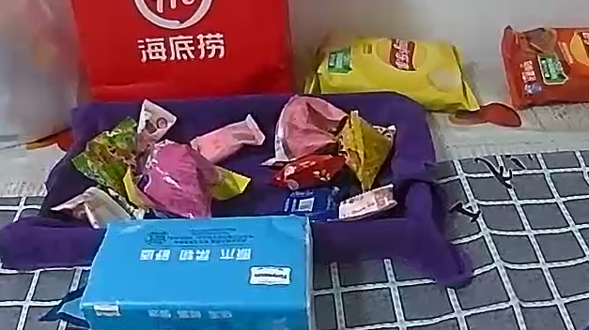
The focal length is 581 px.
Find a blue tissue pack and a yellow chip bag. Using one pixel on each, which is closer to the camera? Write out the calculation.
Blue tissue pack: pixel (203, 283), depth ≈ 36.2 cm
Yellow chip bag: pixel (395, 70), depth ≈ 63.8 cm
Compare the depths: 36.2 < 63.8
Answer: blue tissue pack
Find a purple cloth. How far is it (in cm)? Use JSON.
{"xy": [43, 239], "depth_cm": 42.4}
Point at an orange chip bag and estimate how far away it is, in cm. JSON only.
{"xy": [579, 66], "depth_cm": 66.0}
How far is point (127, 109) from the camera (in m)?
0.586
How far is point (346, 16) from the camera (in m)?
0.705
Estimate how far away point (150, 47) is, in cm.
57.8
